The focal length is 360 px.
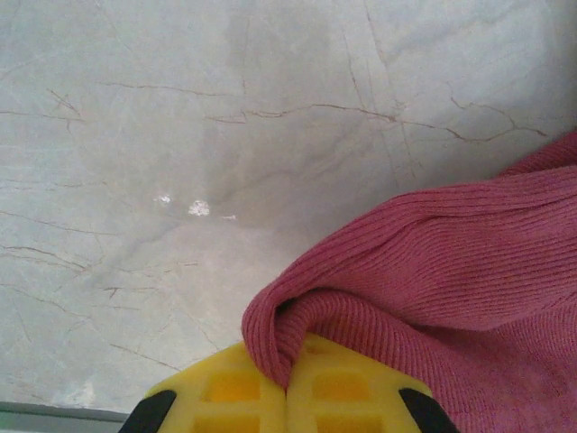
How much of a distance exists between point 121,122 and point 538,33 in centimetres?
12.7

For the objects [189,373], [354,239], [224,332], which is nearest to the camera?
[189,373]

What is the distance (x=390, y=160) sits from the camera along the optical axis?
117 mm

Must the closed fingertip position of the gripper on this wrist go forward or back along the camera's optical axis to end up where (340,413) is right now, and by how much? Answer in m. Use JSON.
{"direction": "back", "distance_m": 0.035}

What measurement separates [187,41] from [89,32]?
2.8cm

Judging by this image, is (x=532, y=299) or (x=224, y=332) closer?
(x=532, y=299)

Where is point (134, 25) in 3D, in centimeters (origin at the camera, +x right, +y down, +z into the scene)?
(-4.2, -5.4, 9.9)

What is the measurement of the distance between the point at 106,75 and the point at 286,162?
0.197ft

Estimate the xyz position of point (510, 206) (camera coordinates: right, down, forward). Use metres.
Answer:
(0.069, -0.004, 0.106)

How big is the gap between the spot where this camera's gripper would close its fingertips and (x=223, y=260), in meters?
0.049

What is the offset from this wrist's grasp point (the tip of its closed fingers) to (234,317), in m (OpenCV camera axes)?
(-0.020, 0.005, 0.049)

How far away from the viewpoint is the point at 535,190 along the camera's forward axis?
106mm

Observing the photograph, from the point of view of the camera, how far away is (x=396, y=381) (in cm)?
6.5

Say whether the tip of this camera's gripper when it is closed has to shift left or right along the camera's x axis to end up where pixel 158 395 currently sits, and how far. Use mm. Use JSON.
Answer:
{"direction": "left", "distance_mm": 23}

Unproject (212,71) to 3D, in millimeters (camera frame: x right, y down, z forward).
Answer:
(-21, -43, 105)

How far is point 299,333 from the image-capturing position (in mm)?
79

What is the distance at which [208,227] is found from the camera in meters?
0.126

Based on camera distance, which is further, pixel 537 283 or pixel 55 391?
pixel 55 391

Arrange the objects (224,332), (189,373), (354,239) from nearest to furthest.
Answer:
(189,373) → (354,239) → (224,332)

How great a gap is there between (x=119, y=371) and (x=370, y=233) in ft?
0.415

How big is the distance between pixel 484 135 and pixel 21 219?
16.0 cm

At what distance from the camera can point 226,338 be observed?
0.482ft

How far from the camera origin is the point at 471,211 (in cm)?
10.7

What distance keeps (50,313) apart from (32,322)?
0.010 m

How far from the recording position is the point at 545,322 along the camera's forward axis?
128mm

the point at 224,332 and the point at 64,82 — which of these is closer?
the point at 64,82

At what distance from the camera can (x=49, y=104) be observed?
107 mm
